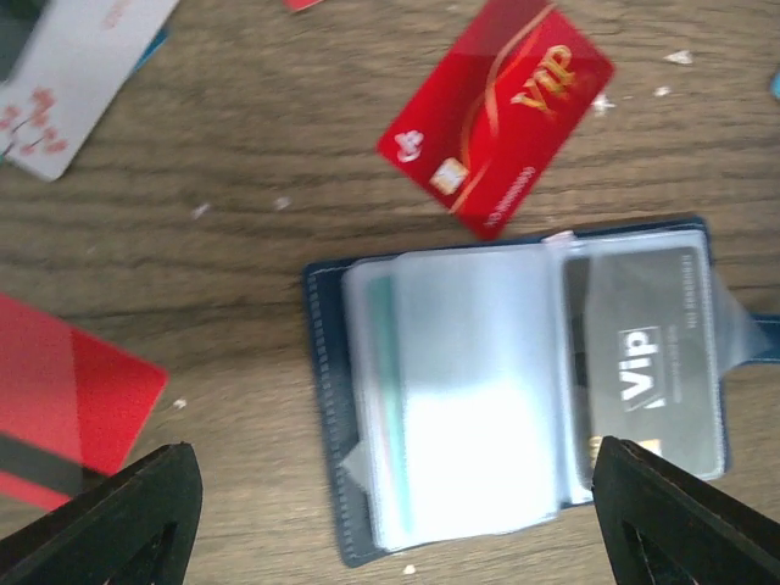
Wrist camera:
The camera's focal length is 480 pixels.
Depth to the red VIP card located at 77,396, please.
0.148 metres
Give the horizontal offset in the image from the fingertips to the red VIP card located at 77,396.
0.100 metres to the left
